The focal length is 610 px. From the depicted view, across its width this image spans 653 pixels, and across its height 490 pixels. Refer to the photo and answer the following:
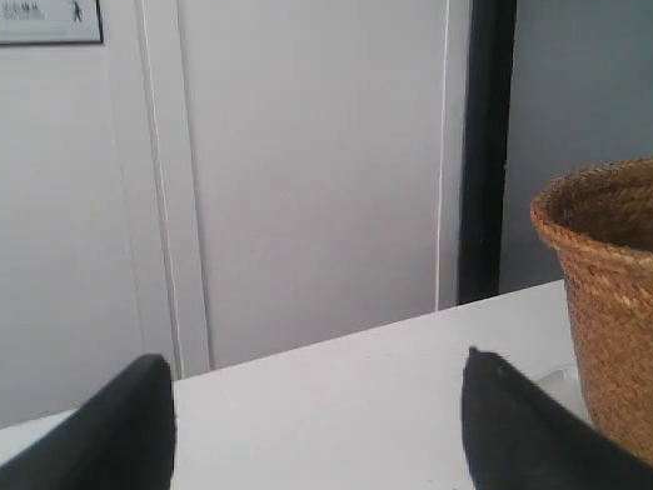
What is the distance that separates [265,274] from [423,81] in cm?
42.6

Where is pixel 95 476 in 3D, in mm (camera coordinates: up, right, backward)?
(-30, -30, -81)

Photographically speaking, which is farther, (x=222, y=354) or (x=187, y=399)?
(x=222, y=354)

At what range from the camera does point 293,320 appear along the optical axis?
1087mm

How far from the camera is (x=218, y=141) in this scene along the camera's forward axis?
958mm

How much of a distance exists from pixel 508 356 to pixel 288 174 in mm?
471

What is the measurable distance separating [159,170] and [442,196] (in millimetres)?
519

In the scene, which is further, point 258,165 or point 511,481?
point 258,165

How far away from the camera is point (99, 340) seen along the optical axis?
0.96 m

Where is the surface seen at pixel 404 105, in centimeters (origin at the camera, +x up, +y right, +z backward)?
(24.0, 13.4, -105.8)

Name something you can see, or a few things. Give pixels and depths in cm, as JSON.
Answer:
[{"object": "grey wall", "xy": [611, 60], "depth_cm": 98.5}, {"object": "small printed sign", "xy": [41, 10], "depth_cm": 81.3}]

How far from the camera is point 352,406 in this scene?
0.64 m

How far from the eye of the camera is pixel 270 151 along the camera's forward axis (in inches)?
39.24

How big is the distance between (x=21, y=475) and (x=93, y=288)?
924 mm

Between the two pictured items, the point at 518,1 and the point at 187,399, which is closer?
the point at 187,399

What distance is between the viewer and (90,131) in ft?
2.89

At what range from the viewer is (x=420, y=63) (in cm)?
104.9

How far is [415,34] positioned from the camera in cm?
103.1
